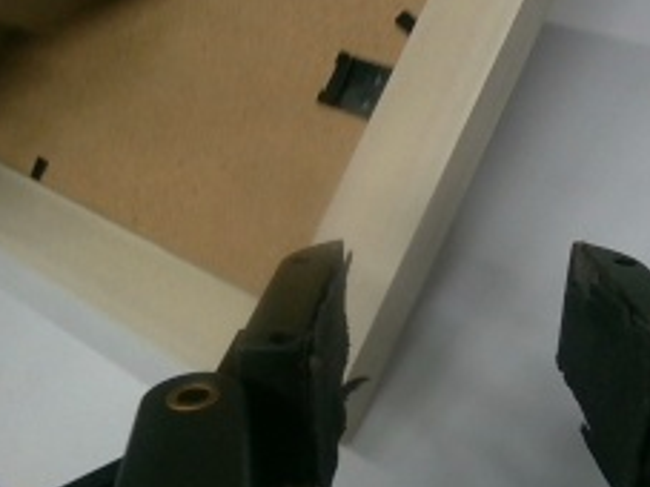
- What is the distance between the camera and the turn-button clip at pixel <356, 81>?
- It's 155 mm away.
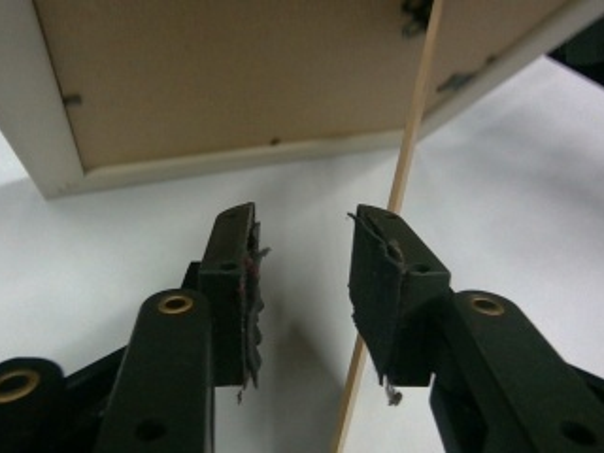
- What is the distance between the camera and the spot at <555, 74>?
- It's 450 mm away.
